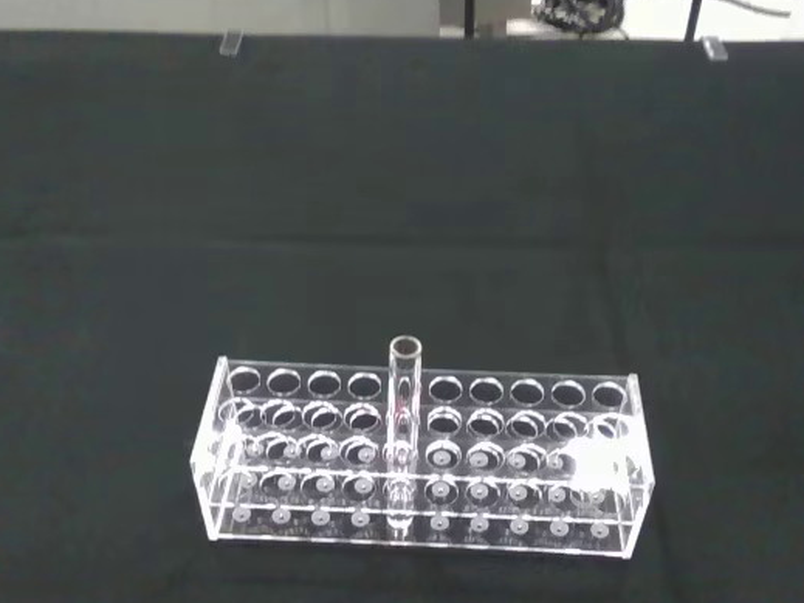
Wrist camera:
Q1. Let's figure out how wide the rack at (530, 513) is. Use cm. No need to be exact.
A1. 11

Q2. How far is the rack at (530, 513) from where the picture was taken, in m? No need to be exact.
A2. 0.54

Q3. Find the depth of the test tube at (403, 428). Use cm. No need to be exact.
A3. 51

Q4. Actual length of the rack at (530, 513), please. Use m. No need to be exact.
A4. 0.25

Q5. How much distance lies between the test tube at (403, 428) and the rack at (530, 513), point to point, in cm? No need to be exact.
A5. 10

